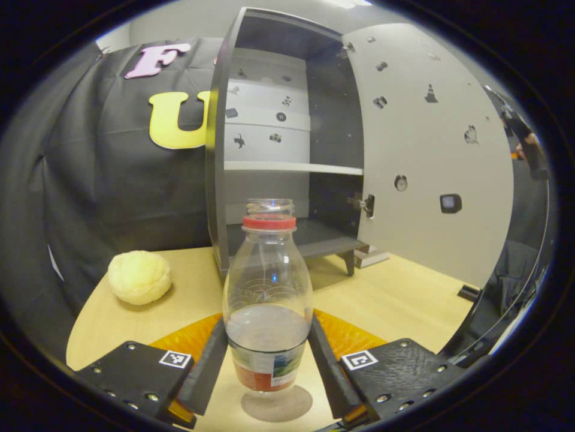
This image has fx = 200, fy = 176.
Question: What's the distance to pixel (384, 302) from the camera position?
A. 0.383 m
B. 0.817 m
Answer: A.

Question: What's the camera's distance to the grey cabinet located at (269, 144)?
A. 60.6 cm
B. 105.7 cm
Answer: A.

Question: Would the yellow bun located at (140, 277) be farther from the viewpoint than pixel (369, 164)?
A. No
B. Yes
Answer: A.

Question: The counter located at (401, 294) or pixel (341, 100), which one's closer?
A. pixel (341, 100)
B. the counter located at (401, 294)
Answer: B.

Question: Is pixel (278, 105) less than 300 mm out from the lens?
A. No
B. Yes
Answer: A.

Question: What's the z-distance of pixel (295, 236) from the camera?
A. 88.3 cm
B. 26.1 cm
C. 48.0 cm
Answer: C.

